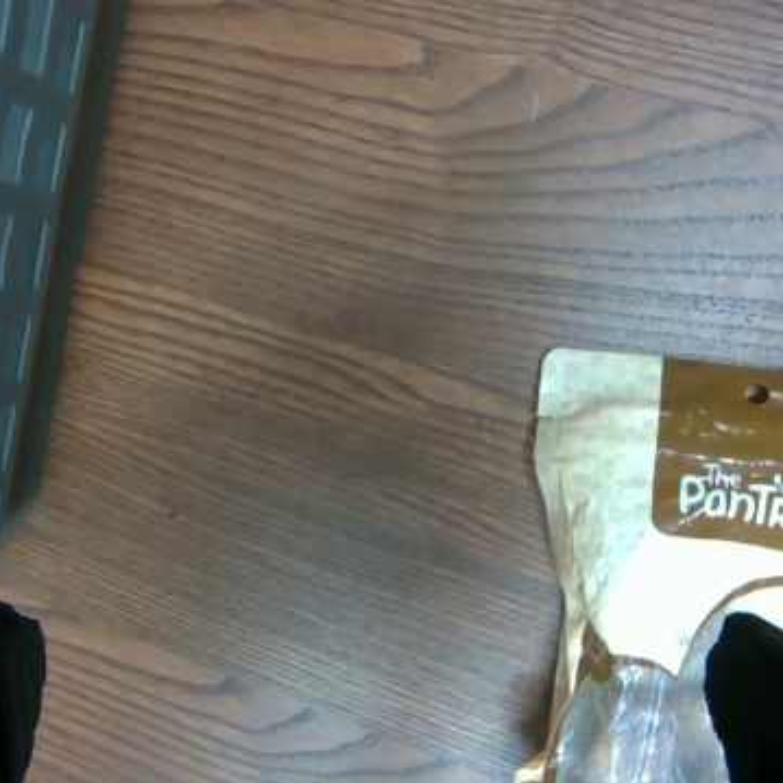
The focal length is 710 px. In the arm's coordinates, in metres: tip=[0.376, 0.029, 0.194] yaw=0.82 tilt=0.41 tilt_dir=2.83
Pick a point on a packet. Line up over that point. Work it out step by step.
Packet: at (764, 491)
Where the gripper would land: (453, 437)
Offset right in the image ≈ 0.110 m
Offset up in the image ≈ -0.011 m
Image right, in the arm's axes = (cos(yaw), sin(yaw)) = (cos(0.82), sin(0.82)) = (0.682, 0.731)
Image up, in the arm's axes = (-sin(yaw), cos(yaw)) = (-0.731, 0.682)
Move = offset right × image right + offset up × image up = 0.110 × (0.682, 0.731) + (-0.011) × (-0.731, 0.682) = (0.083, 0.073) m
Goal = tip + move = (0.376, 0.029) + (0.083, 0.073) = (0.459, 0.102) m
Length of the move = √(0.083² + 0.073²) = 0.111 m
Lined up to begin with (within 0.02 m)? 0.111 ≥ 0.02, so no
